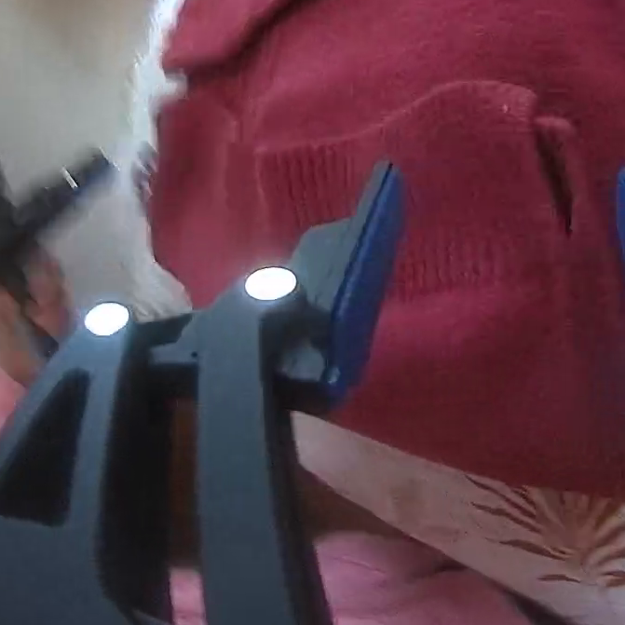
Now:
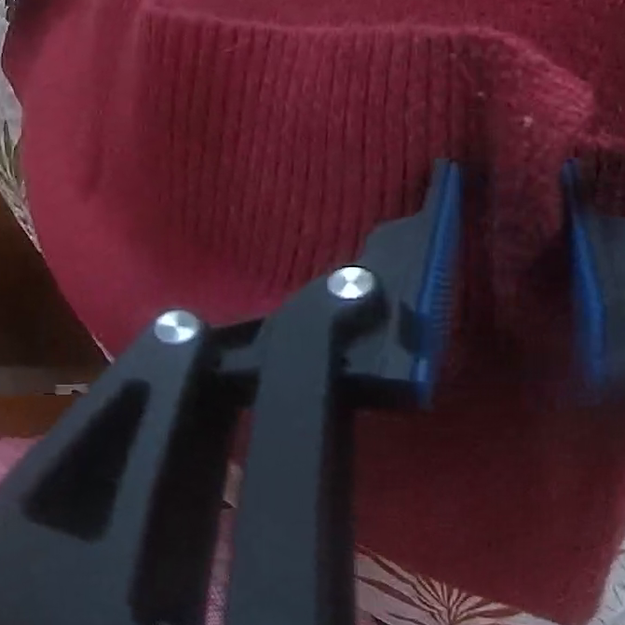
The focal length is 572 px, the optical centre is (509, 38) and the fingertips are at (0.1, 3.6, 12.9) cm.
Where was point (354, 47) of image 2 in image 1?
[389, 130]
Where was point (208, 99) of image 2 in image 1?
[316, 203]
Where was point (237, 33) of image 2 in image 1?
[323, 151]
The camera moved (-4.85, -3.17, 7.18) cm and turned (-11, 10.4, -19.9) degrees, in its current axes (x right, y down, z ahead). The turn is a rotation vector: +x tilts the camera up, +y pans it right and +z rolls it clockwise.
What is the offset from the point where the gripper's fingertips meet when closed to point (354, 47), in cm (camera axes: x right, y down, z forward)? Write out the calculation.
Match in image 1: (389, 130)
Lens distortion: small
Without the rotation = (389, 130) rotated by (11, -10.4, 19.9) degrees = (271, -44)
Shift in y = -44 − 47 = -91 px
Pixels from centre = -44 − 38 = -82 px
Depth = (focal length × move down − pixels from centre × move ahead) / shift = (572 × (-3.17) − (-82) × 7.18) / (-91) = (-1813.24 − (-588.76)) / (-91) = -1224.48 / (-91) = 13.5 cm
Right of the camera = (x − centre x) × depth / focal length = (354 − 509) × 13.5 / 572 = -3.7 cm
Down from the camera = (y − centre y) × depth / focal length = (47 − 38) × 13.5 / 572 = 0.2 cm
Offset = (right, down, depth) − fingertips = (-3.7, 0.2, 13.5) − (0.1, 3.6, 12.9) = (-3.8, -3.4, 0.6) cm
Between the fingers? no
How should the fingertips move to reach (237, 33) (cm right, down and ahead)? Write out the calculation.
Match in image 1: (323, 151)
Lens distortion: noticeable, but triangulation still works here
Without the rotation = (323, 151) rotated by (11, -10.4, 19.9) degrees = (193, -47)
Shift in y = -47 − 33 = -80 px
Pixels from centre = -47 − 38 = -85 px
Depth = (focal length × move down − pixels from centre × move ahead) / shift = (572 × (-3.17) − (-85) × 7.18) / (-80) = (-1813.24 − (-610.3)) / (-80) = -1202.94 / (-80) = 15.0 cm
Right of the camera ≈ -7.8 cm
Down from the camera ≈ -0.2 cm
Offset = (right, down, depth) − fingertips = (-7.8, -0.2, 15.0) − (0.1, 3.6, 12.9) = (-7.9, -3.8, 2.1) cm
Between the fingers? no
